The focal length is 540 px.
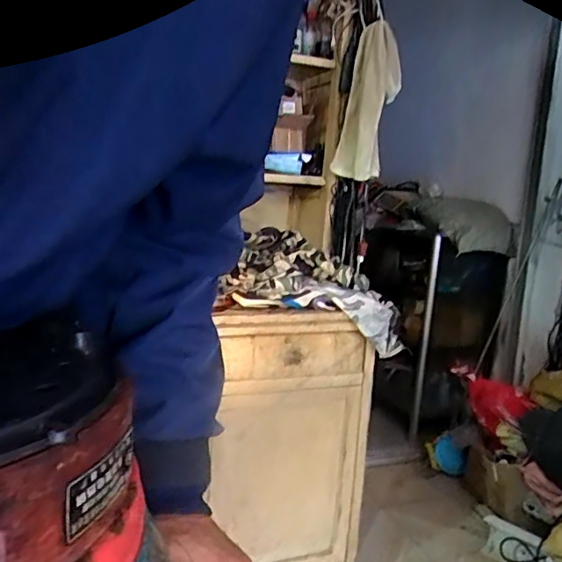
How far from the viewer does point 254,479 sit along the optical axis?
1.487m

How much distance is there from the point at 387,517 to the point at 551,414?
0.627 meters

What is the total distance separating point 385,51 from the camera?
1.390 metres

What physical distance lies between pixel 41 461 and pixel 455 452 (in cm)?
200.9

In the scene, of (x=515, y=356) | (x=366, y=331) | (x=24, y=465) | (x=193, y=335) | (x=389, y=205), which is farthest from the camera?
(x=389, y=205)

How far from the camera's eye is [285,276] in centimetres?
135.6

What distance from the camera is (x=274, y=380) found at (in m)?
1.351

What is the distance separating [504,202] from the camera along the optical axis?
227.3cm

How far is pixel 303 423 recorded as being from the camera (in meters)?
1.436

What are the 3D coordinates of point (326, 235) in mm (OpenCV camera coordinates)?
(139, -139, 1672)

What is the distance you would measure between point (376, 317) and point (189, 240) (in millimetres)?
993

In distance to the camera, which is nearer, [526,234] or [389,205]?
[526,234]

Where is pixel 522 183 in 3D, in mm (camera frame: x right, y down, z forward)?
(992, -399, 2244)

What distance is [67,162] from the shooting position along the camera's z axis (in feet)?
0.745

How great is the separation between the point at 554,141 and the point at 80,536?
2.231m

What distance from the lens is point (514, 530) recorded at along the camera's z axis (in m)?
1.579

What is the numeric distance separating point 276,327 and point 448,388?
1.277 m

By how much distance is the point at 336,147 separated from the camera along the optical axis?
1.552 metres

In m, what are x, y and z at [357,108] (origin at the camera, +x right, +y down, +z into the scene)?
(0.207, -0.465, 1.468)

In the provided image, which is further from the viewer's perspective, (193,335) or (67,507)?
(193,335)

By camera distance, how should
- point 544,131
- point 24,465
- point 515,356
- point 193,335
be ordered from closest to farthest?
point 24,465
point 193,335
point 544,131
point 515,356

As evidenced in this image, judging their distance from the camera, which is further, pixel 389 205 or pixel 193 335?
pixel 389 205

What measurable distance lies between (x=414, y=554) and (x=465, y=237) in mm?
1199
